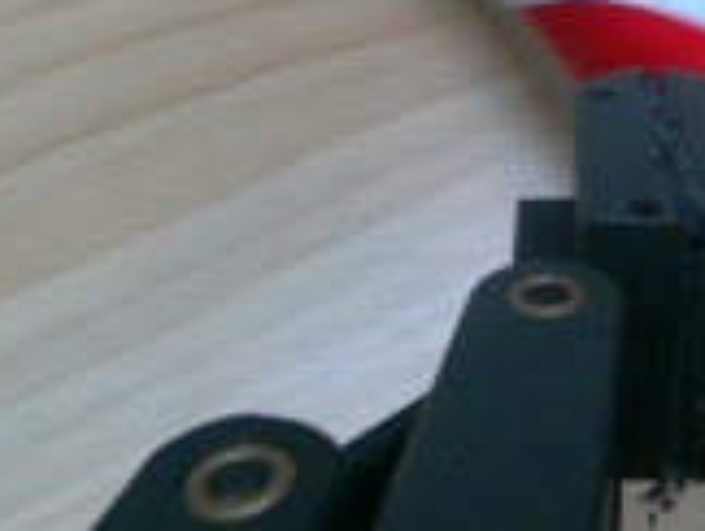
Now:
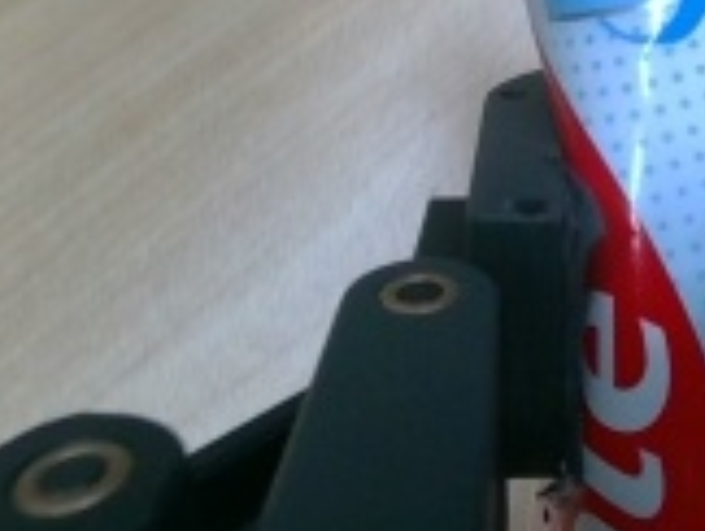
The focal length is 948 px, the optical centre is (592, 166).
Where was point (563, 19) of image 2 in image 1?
moved
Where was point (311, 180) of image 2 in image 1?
out of view
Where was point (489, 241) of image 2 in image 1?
on the gripper
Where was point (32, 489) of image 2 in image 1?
on the gripper
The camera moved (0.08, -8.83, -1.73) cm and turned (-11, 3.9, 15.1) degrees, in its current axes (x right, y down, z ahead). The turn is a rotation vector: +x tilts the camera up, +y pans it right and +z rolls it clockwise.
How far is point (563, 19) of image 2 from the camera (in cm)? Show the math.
Match in image 1: it moved, so can't triangulate
Depth by eye ≈ 8.5 cm
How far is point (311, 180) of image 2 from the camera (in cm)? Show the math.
Match in image 1: out of view, so can't triangulate
Depth by eye ≈ 18.3 cm
